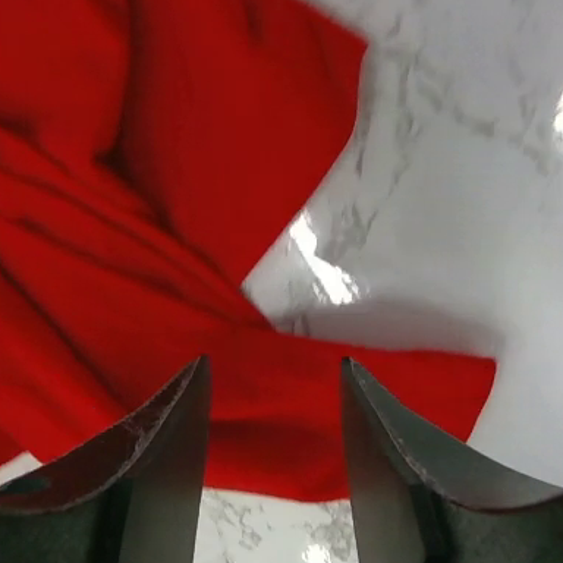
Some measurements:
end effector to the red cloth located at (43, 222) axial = 2.6 inches
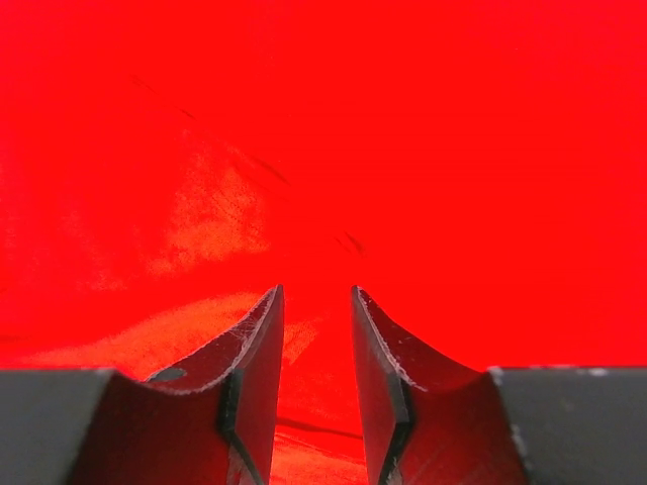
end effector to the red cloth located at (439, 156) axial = 2.5 inches
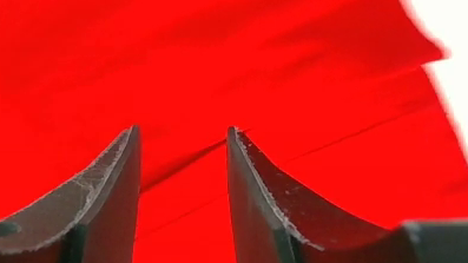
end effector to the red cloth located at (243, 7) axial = 3.2 inches
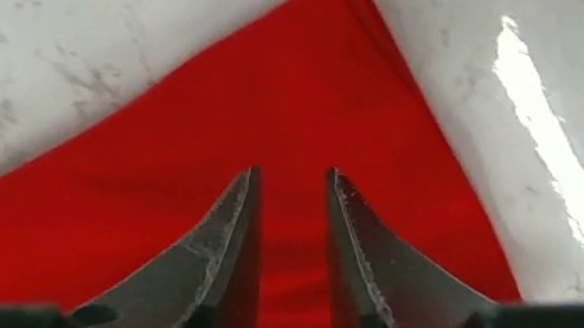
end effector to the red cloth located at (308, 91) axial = 1.7 inches
